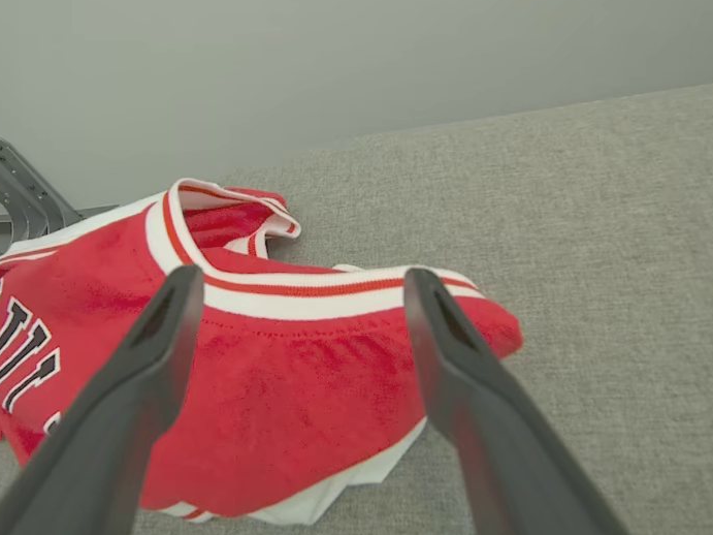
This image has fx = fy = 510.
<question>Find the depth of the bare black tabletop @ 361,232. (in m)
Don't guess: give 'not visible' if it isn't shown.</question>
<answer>not visible</answer>
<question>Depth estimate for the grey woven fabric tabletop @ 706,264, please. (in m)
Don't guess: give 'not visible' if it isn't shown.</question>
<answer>0.198</answer>
